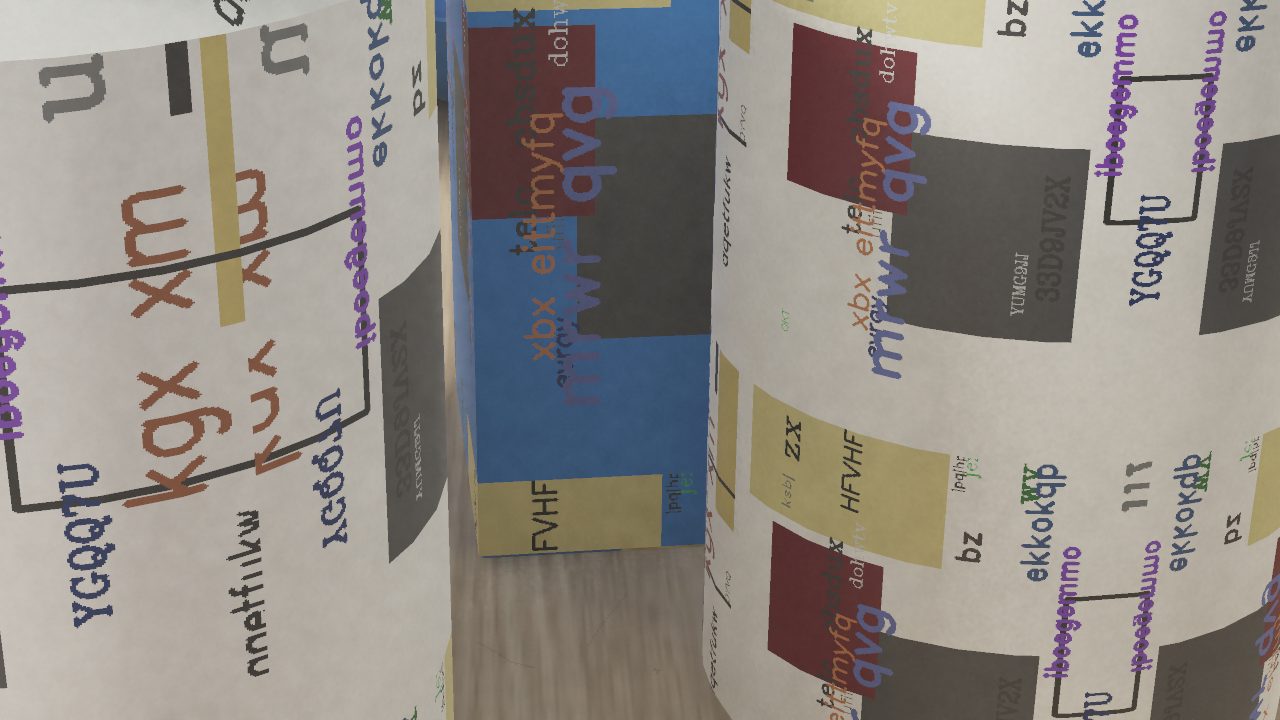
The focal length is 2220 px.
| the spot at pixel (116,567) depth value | 19.2 centimeters. |
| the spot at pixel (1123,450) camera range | 24.2 centimeters. |
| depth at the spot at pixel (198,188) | 18.3 centimeters. |
